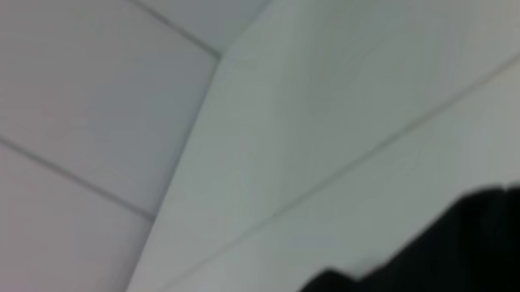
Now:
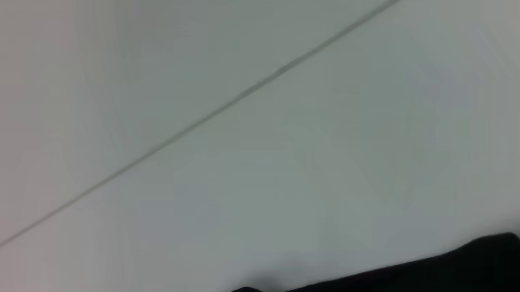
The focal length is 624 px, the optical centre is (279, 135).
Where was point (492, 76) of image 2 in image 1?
out of view
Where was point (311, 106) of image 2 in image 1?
[423, 152]
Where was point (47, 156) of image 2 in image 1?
[229, 211]
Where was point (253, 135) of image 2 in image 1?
[378, 178]
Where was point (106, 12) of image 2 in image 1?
[292, 103]
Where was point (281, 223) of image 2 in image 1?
[386, 240]
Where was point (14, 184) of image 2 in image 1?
[202, 234]
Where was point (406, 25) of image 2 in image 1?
[502, 86]
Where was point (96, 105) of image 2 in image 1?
[271, 170]
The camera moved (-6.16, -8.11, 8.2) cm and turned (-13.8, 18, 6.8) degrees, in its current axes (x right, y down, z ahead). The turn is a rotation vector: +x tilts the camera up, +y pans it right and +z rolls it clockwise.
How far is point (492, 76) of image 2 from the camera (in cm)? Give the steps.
Same point in image 1: out of view, so can't triangulate
Estimated depth ≈ 27.4 cm
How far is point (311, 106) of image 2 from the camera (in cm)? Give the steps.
Same point in image 1: (423, 152)
Lens distortion: small
With the camera's turn undone = (423, 152) rotated by (13.8, -18, -6.8) degrees = (217, -6)
Disparity in y = -6 - 106 = -112 px
Pixels from centre = -6 - 135 = -141 px
Depth = (focal length * move down - pixels from centre * move ahead) / disparity = (624 * (-8.11) - (-141) * 8.2) / (-112) = (-5060.64 - (-1156.2)) / (-112) = -3904.44 / (-112) = 34.9 cm
